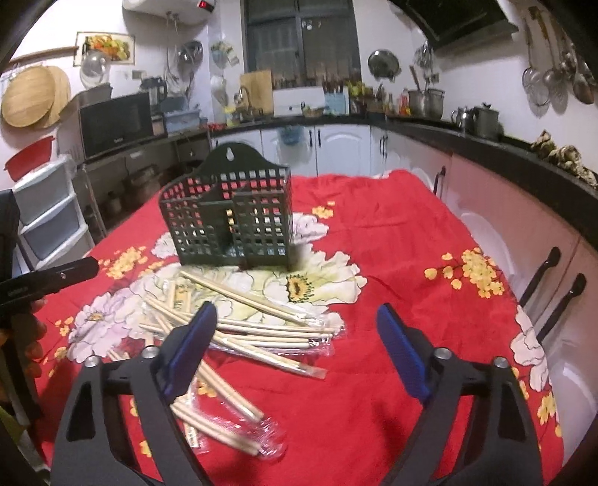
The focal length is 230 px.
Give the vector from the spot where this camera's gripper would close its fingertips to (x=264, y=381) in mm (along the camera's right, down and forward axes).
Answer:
(-28, 78, 40)

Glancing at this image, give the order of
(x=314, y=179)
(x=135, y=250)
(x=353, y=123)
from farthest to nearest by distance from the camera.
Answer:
1. (x=353, y=123)
2. (x=314, y=179)
3. (x=135, y=250)

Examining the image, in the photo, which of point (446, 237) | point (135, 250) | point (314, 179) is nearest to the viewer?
point (446, 237)

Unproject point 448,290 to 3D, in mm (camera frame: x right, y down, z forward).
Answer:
(179, 53, 225)

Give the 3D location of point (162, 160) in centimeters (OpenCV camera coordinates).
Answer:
(-110.5, -70.1, 156.4)

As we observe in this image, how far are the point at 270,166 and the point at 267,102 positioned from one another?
2.045m

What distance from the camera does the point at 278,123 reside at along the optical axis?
1.534 metres

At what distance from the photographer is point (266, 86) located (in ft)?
5.953

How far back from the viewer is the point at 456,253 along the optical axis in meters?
0.268

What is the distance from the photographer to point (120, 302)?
0.807 ft

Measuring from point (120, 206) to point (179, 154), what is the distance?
88.4 cm

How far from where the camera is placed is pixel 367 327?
8.22 inches

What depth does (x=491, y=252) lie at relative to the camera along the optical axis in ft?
0.921

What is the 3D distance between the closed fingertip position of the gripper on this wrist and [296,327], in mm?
97

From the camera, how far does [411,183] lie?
511 millimetres

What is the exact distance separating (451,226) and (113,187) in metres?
1.680

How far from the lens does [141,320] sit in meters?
0.225

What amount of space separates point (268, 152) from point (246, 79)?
956 millimetres

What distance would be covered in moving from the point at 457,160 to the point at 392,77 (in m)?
1.889

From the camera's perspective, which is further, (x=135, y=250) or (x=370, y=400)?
(x=135, y=250)

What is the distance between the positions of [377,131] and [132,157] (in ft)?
5.546

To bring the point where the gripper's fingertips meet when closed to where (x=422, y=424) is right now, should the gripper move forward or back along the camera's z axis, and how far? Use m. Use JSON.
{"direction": "back", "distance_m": 0.090}

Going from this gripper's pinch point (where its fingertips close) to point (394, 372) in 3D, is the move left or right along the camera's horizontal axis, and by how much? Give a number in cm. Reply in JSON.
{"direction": "right", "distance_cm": 8.2}

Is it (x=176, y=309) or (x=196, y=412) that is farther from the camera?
(x=176, y=309)

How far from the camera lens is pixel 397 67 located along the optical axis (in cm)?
148.2

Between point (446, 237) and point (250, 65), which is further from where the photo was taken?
point (250, 65)

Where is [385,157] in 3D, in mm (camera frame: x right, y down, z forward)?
(490, -482, 1136)
